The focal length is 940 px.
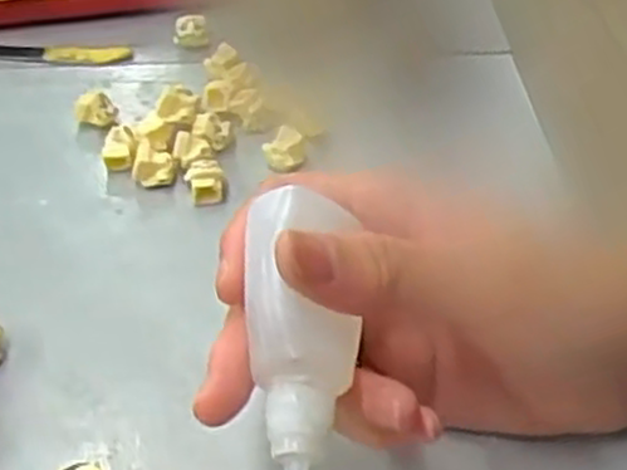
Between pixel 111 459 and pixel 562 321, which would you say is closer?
pixel 562 321

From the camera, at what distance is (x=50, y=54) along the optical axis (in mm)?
409

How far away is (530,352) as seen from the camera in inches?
9.78

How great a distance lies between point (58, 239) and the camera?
0.334m

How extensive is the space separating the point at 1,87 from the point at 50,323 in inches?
5.39

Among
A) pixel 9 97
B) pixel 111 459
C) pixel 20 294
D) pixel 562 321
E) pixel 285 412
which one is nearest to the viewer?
pixel 285 412

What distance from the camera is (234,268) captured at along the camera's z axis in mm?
243

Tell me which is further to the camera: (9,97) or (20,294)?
(9,97)

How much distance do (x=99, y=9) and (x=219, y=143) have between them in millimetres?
109

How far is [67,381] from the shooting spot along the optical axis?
11.61 inches

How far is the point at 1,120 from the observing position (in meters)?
0.384

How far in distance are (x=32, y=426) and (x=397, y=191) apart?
129 mm

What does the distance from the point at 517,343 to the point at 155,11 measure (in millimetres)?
260

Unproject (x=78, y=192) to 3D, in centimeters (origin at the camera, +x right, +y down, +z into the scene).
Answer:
(-8.8, -1.6, 34.9)

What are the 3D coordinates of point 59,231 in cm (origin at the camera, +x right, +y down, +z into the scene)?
(-9.1, -0.1, 33.6)

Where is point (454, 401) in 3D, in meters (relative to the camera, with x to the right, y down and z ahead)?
(0.041, 0.049, 0.283)

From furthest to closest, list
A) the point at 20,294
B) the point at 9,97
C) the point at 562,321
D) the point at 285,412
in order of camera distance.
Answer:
the point at 9,97 → the point at 20,294 → the point at 562,321 → the point at 285,412

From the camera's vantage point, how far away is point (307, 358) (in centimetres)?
22.7

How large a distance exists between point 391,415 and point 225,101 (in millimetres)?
180

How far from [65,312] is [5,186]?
2.75 inches

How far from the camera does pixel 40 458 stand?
27.5 centimetres

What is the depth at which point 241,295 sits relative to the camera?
0.793 feet

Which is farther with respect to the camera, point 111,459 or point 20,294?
point 20,294
